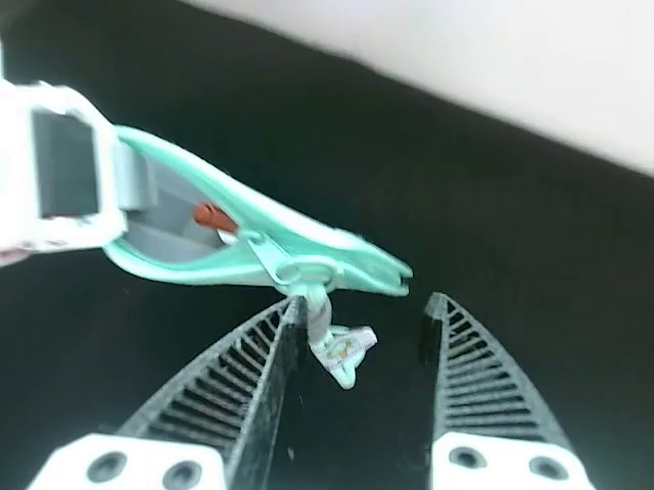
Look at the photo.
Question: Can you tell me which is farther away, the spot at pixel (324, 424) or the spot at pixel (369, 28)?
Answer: The spot at pixel (369, 28), it's more distant.

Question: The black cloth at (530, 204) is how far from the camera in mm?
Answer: Roughly 386mm.

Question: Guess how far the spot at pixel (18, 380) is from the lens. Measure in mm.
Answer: Roughly 342mm.

